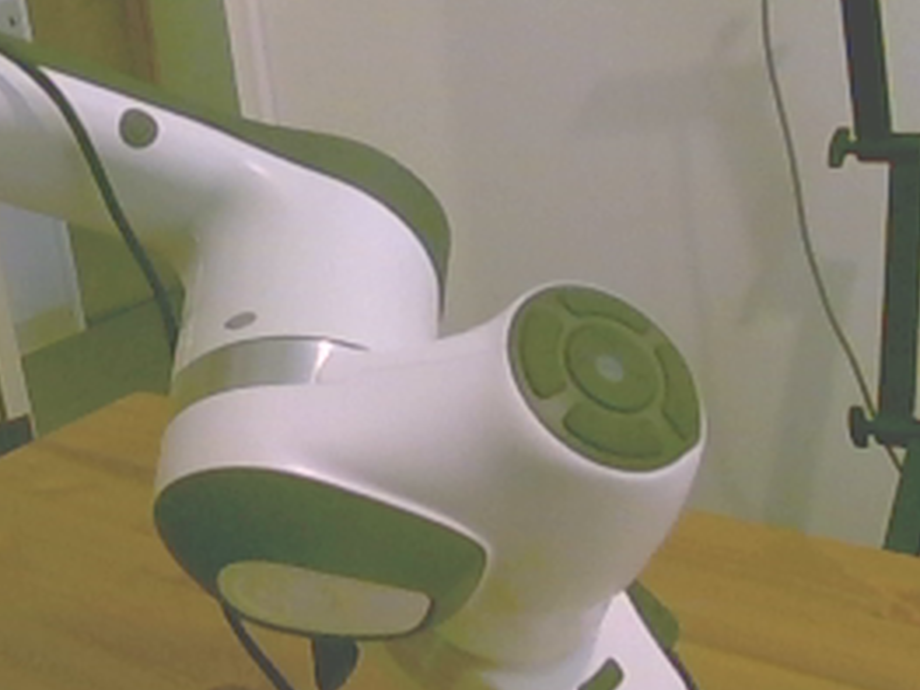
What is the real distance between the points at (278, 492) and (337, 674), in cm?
28.5
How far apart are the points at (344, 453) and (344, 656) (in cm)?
26.6
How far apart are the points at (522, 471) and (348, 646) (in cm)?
26.5
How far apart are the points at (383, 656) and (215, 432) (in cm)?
21.8
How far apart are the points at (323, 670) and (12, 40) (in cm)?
37.1
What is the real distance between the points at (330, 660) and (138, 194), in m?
0.29
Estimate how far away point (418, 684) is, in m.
0.59
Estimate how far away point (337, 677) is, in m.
0.68
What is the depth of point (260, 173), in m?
0.49
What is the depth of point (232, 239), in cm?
49.2
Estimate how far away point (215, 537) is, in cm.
43.3
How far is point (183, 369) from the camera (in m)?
0.47
